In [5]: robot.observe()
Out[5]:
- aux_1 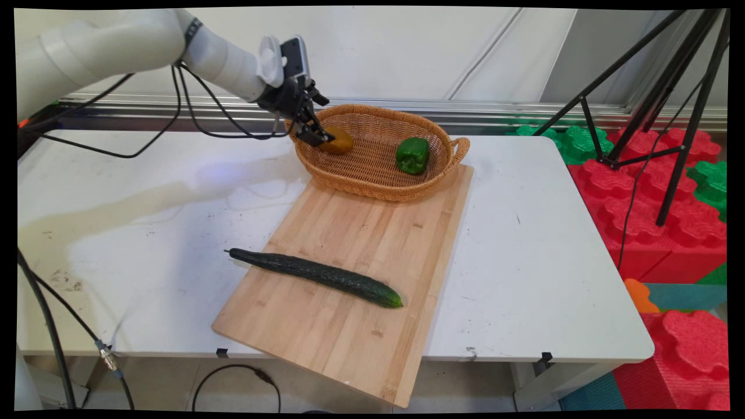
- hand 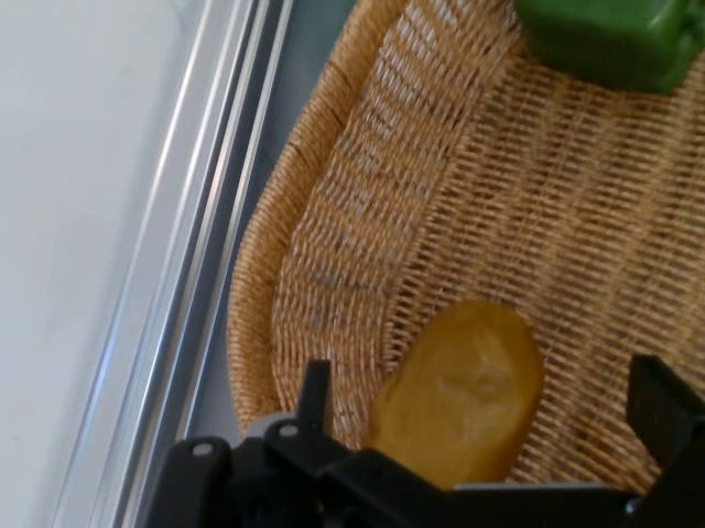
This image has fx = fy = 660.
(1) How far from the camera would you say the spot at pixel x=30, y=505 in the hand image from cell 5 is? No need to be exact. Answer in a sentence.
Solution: It's about 17 in away.
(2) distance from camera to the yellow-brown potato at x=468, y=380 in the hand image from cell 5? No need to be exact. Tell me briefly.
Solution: Roughly 10 in.
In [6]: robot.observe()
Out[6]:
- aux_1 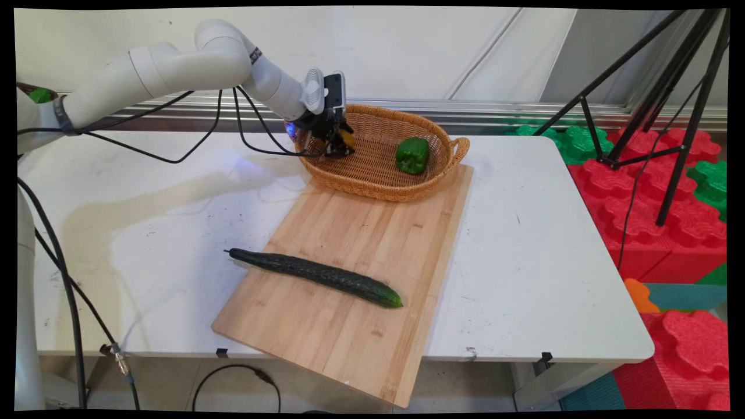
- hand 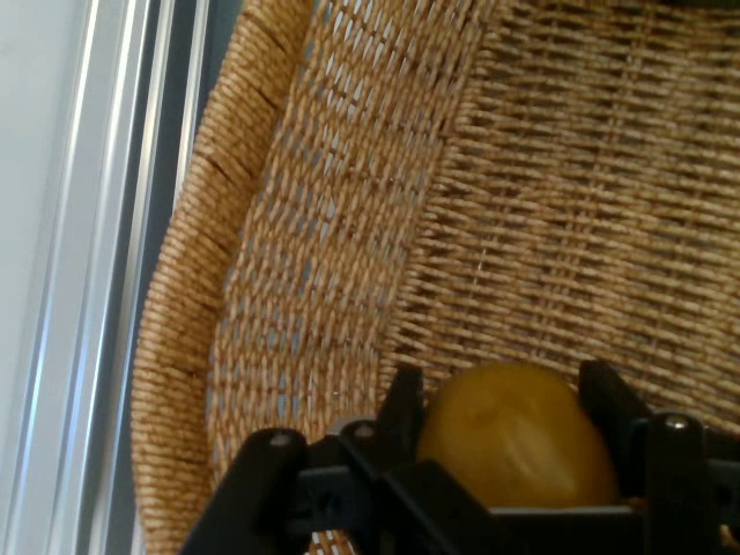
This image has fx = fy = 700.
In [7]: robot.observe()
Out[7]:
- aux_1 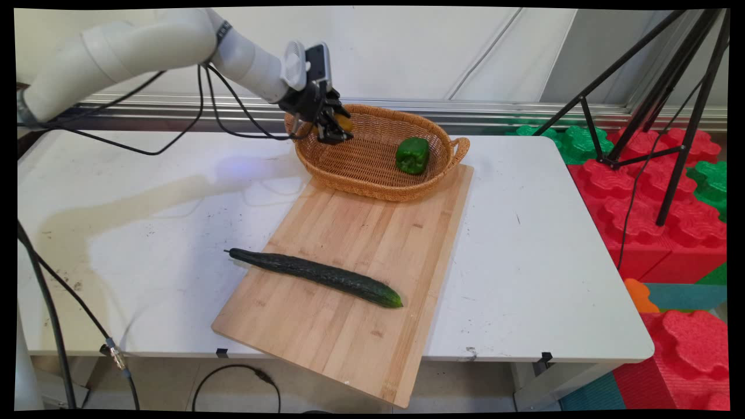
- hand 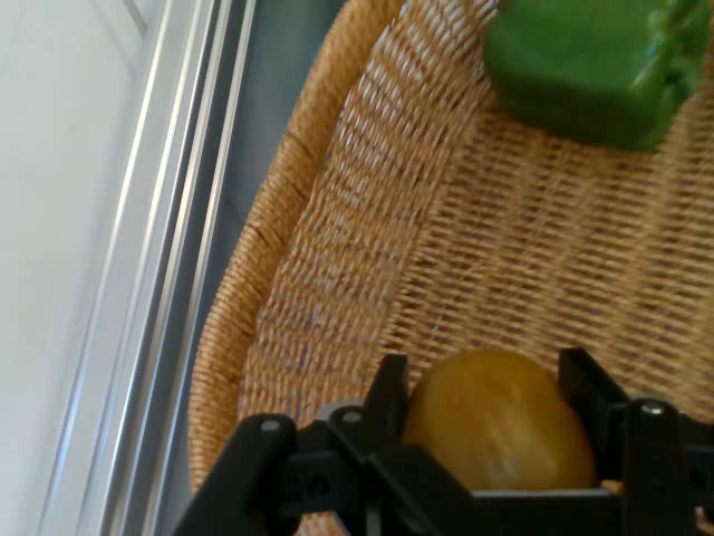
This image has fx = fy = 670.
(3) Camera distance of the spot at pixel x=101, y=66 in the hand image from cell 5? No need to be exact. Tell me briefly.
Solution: About 19 in.
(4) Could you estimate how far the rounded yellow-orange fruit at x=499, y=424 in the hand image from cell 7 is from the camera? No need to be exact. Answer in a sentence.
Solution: Its depth is about 6 in.
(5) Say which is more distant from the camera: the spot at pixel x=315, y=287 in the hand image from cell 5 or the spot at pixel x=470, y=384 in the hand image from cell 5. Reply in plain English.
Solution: Farther: the spot at pixel x=315, y=287 in the hand image from cell 5
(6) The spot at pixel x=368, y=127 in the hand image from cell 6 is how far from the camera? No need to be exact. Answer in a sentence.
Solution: That's 9 in.
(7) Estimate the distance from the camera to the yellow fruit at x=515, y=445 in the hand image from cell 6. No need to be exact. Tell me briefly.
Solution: 6 in.
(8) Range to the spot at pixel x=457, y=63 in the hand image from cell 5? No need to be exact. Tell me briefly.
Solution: Depth: 14 in.
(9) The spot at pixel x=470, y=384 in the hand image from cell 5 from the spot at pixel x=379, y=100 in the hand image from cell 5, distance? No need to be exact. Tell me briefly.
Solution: Around 6 in.
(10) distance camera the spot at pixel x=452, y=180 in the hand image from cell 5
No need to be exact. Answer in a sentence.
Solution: It's about 13 in away.
